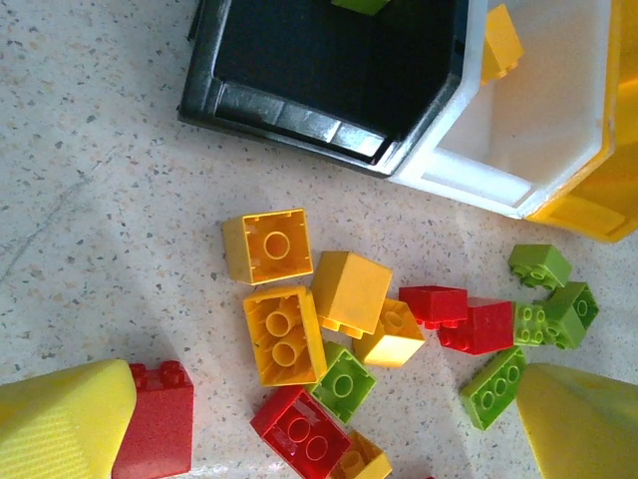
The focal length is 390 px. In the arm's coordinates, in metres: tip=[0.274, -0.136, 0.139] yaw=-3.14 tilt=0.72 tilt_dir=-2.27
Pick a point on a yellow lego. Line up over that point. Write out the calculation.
Yellow lego: at (266, 243)
Going straight down, the gripper lands at: (207, 315)
Error right in the image: about 0.019 m
Error up in the image: about 0.037 m
Image right, in the arm's axes = (cos(yaw), sin(yaw)) = (cos(-3.14), sin(-3.14)) = (-1.000, -0.002)
Image up, in the arm's axes = (-sin(yaw), cos(yaw)) = (0.002, -1.000)
Move = error right * image right + error up * image up = 0.019 * (-1.000, -0.002) + 0.037 * (0.002, -1.000) = (-0.019, -0.037) m
Goal = tip + move = (0.274, -0.136) + (-0.019, -0.037) = (0.255, -0.173) m
Length of the move = sqrt((-0.019)^2 + (-0.037)^2) = 0.042 m
Lined up already (within 0.02 m)? 0.042 >= 0.02, so no
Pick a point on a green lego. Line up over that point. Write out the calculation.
Green lego: at (490, 391)
Going straight down, the gripper lands at: (207, 315)
Error right in the image: about 0.202 m
Error up in the image: about -0.067 m
Image right, in the arm's axes = (cos(yaw), sin(yaw)) = (cos(-3.14), sin(-3.14)) = (-1.000, -0.002)
Image up, in the arm's axes = (-sin(yaw), cos(yaw)) = (0.002, -1.000)
Move = error right * image right + error up * image up = 0.202 * (-1.000, -0.002) + (-0.067) * (0.002, -1.000) = (-0.202, 0.067) m
Goal = tip + move = (0.274, -0.136) + (-0.202, 0.067) = (0.072, -0.069) m
Length of the move = sqrt((-0.202)^2 + 0.067^2) = 0.213 m
Lined up already (within 0.02 m)? 0.213 >= 0.02, so no
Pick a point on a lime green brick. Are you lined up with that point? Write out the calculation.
Lime green brick: at (539, 264)
Going straight down, the gripper lands at: (207, 315)
Error right in the image: about 0.236 m
Error up in the image: about 0.026 m
Image right, in the arm's axes = (cos(yaw), sin(yaw)) = (cos(-3.14), sin(-3.14)) = (-1.000, -0.002)
Image up, in the arm's axes = (-sin(yaw), cos(yaw)) = (0.002, -1.000)
Move = error right * image right + error up * image up = 0.236 * (-1.000, -0.002) + 0.026 * (0.002, -1.000) = (-0.236, -0.026) m
Goal = tip + move = (0.274, -0.136) + (-0.236, -0.026) = (0.038, -0.162) m
Length of the move = sqrt((-0.236)^2 + (-0.026)^2) = 0.237 m
Lined up (within 0.02 m)? 0.237 >= 0.02, so no
